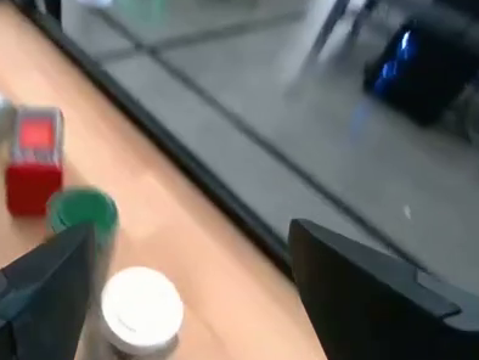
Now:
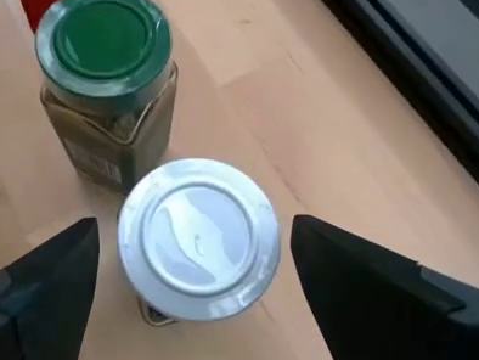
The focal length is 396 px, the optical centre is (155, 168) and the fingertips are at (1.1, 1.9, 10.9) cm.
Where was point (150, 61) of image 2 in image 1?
[108, 219]
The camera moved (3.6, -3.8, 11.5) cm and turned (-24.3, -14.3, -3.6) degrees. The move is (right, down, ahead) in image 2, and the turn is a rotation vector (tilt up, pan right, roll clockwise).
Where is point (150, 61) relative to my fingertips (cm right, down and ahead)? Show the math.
Match in image 1: (108, 219)
Lens distortion: small
Without the rotation = (108, 219) rotated by (24.3, 14.3, 3.6) degrees = (211, 46)
Parallax in x = 211 - 150 = 61 px
Pixels from centre = 211 - 155 = 56 px
Depth = (focal length · move right - pixels from centre · move ahead) / parallax = (396 · 3.6 - 56 · 11.5) / 61 = (1425.6 - 644) / 61 = 781.6 / 61 = 12.8 cm
Right of the camera = (x - centre x) · depth / focal length = (150 - 155) · 12.8 / 396 = -0.2 cm
Down from the camera = (y - centre y) · depth / focal length = (61 - 168) · 12.8 / 396 = -3.5 cm
Offset = (right, down, depth) - fingertips = (-0.2, -3.5, 12.8) - (1.1, 1.9, 10.9) = (-1.3, -5.4, 1.9) cm
Is that point where the fingertips would close? no
